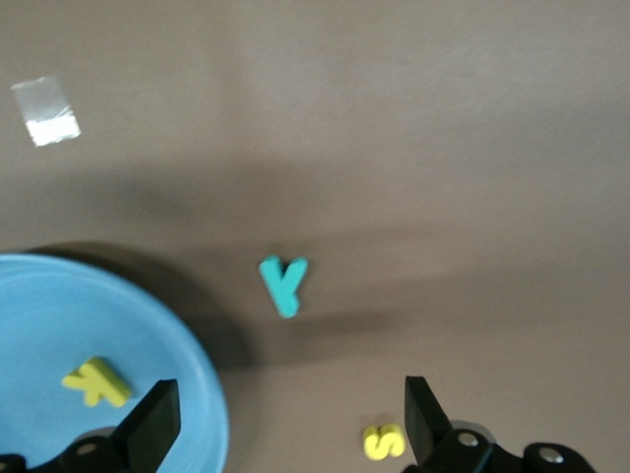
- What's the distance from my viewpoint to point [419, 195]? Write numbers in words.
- Eight inches.
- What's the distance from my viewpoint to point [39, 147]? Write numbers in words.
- Eight inches.
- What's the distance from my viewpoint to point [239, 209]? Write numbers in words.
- Eight inches.
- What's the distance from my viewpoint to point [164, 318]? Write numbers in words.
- Eight inches.
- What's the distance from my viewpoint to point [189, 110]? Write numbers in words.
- Seven inches.
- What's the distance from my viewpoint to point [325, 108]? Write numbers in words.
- Seven inches.
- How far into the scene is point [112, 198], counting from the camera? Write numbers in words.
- Eight inches.
